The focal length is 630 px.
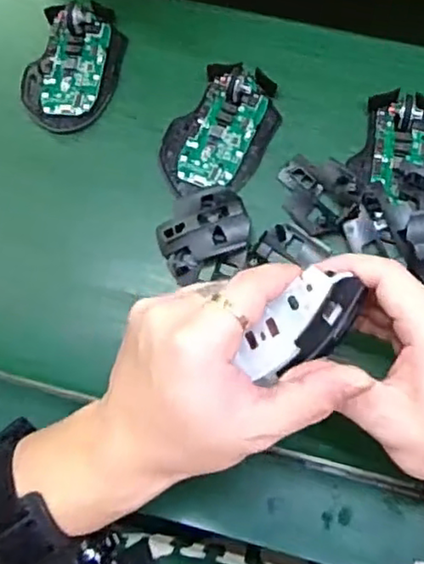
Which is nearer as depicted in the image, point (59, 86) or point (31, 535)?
point (31, 535)

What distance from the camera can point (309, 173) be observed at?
45.5cm

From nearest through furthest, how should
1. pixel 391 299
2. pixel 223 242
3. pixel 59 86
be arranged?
pixel 391 299, pixel 223 242, pixel 59 86

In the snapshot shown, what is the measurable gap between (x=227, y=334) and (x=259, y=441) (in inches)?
2.11

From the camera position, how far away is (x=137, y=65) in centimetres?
49.9

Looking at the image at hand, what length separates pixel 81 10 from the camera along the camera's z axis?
1.616 ft

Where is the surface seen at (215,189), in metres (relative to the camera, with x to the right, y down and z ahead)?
(0.003, -0.069, 0.459)

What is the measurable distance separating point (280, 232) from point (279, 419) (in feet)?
0.542

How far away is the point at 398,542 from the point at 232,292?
20.0cm

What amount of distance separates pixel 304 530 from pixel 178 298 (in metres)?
0.180

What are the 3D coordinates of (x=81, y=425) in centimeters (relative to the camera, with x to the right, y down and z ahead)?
(-6.4, 6.9, 34.3)

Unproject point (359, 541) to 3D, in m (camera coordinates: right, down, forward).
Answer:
(0.090, 0.153, 0.403)

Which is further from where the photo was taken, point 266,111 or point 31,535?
point 266,111

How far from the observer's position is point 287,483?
1.354 ft

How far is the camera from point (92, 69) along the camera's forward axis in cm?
49.6

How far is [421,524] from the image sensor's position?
0.394m

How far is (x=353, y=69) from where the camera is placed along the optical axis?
499 mm

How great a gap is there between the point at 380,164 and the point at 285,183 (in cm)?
7.2

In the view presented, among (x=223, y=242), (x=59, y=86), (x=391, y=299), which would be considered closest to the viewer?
(x=391, y=299)

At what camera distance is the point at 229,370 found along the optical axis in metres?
0.305

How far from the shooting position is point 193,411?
0.987 ft

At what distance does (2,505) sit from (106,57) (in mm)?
332
